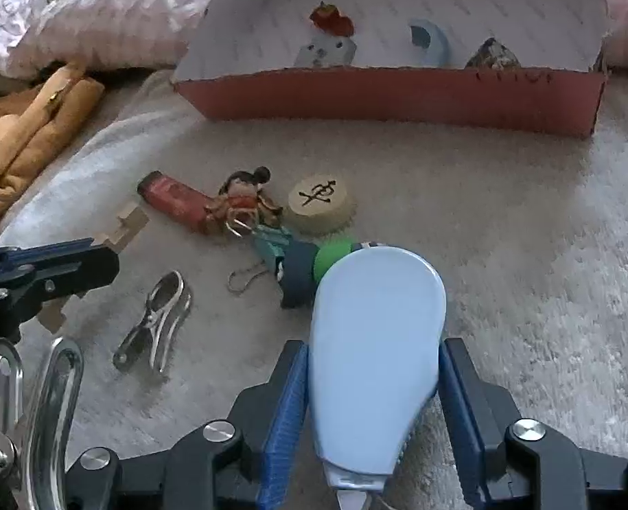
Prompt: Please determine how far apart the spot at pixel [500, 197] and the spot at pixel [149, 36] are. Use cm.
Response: 41 cm.

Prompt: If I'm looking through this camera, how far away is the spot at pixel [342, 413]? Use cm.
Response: 10 cm.

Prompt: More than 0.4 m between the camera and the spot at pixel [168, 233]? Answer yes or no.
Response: No.

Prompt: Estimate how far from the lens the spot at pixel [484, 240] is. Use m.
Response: 0.16 m.

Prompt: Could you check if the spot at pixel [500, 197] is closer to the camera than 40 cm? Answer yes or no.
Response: Yes.

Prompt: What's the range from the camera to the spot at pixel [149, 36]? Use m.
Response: 0.40 m.

